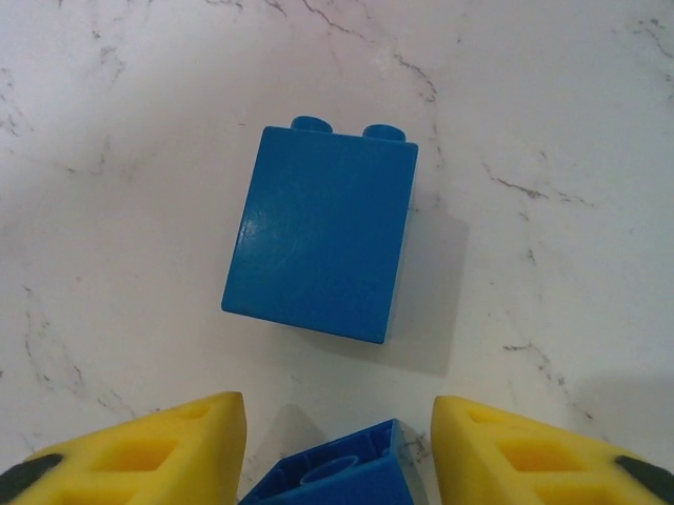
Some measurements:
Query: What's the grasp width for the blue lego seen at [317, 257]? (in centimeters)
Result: Around 3.1 cm, I'd say.
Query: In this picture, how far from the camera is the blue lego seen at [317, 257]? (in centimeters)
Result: That's 7.8 cm.
